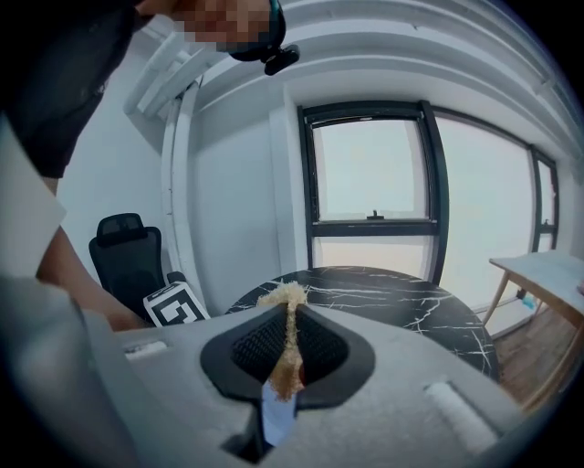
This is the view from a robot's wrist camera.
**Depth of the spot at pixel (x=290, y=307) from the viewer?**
Roughly 10.5 centimetres from the viewpoint.

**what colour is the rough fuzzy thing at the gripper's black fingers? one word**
Tan

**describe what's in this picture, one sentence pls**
A fisheye view from a gripper in a bright white room, with a round black marble-patterned table, dark-framed windows, an office chair, a pale table on the right and a person leaning in at the left.

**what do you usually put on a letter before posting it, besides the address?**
A postage stamp

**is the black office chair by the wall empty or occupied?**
Empty

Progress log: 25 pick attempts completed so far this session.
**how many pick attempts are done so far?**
25 pick attempts have been completed so far.

